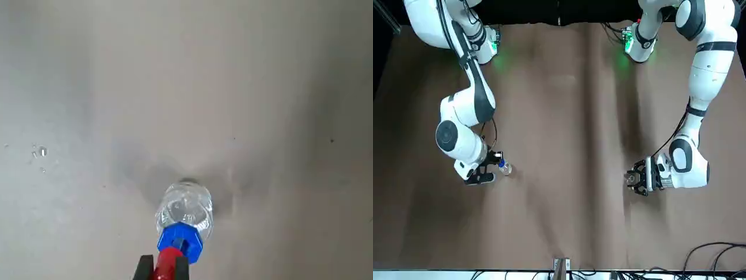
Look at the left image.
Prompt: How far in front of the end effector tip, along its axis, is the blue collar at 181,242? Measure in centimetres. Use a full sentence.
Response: For the fingertips to be even with the blue collar at 181,242, the arm must advance 5.9 centimetres.

